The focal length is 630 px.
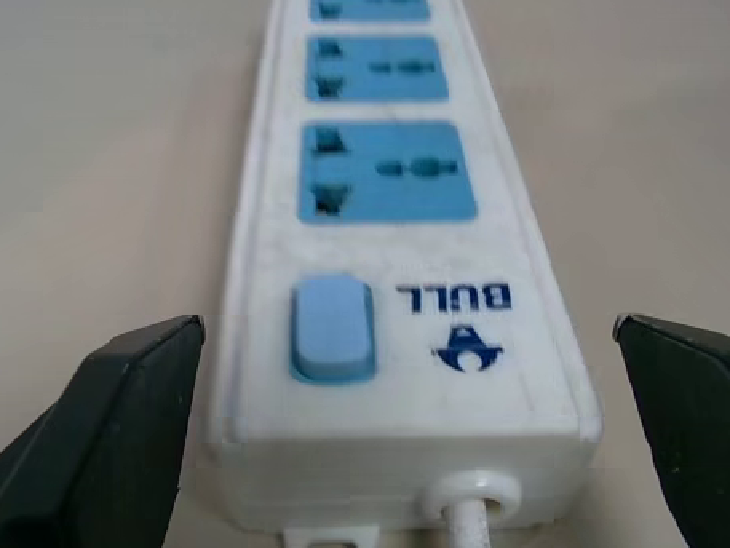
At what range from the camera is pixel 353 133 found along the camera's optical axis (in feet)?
0.451

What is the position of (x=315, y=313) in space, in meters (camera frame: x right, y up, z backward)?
(-0.008, -0.006, -0.098)

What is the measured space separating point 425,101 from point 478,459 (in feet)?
0.279

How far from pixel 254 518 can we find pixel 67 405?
4.6 cm

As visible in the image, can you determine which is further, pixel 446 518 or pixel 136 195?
pixel 136 195

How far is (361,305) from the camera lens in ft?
0.326

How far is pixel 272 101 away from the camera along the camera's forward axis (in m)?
0.147

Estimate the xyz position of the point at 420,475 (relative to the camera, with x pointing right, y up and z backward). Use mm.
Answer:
(9, -31, -97)

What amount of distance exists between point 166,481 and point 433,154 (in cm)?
8.2

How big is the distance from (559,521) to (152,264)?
4.37 inches

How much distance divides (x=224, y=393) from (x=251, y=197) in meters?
0.047

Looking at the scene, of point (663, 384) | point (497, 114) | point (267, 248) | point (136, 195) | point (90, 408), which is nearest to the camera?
point (90, 408)

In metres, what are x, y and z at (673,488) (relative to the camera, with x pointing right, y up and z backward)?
(0.042, -0.029, -0.086)

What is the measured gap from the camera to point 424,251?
11.3 cm

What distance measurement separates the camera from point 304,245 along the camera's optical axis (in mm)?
114

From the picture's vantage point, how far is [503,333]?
0.101 meters

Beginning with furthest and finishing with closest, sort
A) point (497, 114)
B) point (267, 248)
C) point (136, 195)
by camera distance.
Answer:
point (136, 195) → point (497, 114) → point (267, 248)

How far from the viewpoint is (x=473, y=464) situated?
0.312 ft

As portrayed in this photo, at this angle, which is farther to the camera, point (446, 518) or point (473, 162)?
point (473, 162)

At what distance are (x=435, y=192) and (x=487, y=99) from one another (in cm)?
3.7

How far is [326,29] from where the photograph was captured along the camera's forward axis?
6.56 inches

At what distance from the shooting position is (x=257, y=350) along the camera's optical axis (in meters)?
0.097

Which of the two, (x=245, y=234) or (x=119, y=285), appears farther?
(x=119, y=285)
